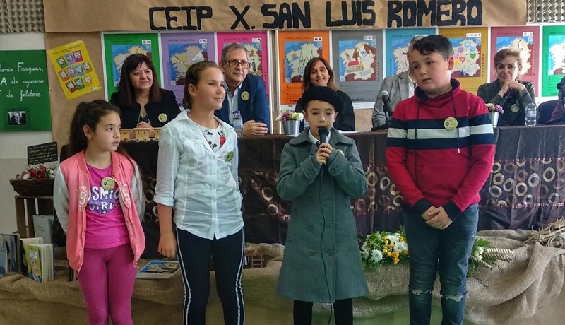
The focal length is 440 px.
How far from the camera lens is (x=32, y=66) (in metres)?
3.65

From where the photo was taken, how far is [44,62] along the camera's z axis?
3.66 m

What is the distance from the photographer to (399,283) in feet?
7.06

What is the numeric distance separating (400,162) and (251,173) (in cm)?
100

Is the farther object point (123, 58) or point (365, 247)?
point (123, 58)

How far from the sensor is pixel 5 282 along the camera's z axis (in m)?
2.27

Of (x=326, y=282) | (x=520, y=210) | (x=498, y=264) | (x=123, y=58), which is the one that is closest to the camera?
(x=326, y=282)

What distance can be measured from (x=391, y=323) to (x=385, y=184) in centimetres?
80

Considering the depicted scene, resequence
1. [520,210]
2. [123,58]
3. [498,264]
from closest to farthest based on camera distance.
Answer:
[498,264], [520,210], [123,58]

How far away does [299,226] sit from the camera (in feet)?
5.74

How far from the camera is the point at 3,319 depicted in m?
2.27

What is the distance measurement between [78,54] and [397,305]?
124 inches

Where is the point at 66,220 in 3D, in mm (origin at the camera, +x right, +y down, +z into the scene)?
(-905, 244, 1850)

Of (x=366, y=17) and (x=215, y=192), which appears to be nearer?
(x=215, y=192)

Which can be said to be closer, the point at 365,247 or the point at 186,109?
the point at 186,109

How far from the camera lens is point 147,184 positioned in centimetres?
253

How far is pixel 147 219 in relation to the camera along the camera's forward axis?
2572mm

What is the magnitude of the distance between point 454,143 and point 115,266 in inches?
57.3

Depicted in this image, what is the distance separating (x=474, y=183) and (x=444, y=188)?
0.38 ft

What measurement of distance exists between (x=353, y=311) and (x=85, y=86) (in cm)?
289

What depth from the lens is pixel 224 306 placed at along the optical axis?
1830 millimetres

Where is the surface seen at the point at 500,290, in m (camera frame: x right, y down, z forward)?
(1.07, 0.63, 2.18)

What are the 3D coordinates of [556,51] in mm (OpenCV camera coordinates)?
(2427, -980, 3910)
